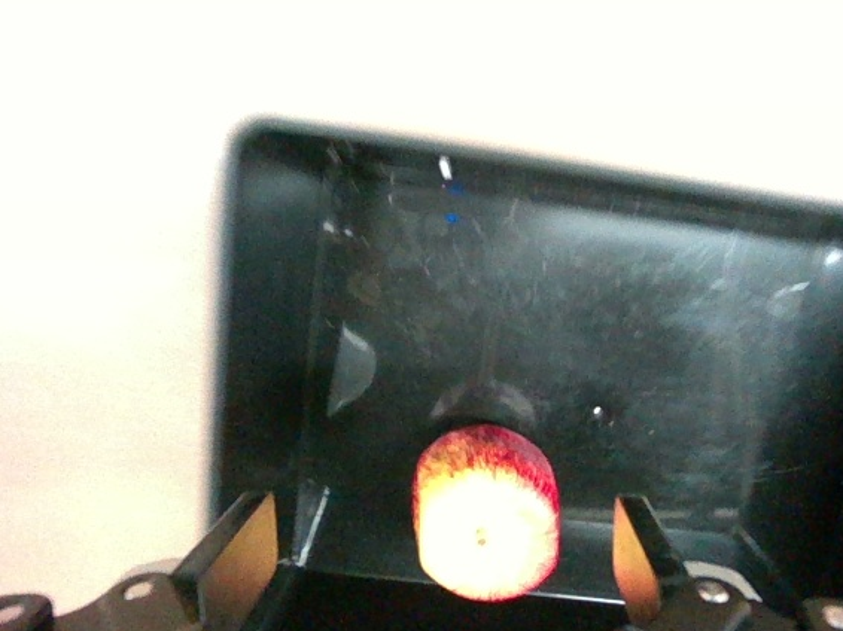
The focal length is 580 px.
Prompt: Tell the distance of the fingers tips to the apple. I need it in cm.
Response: 8.0 cm.

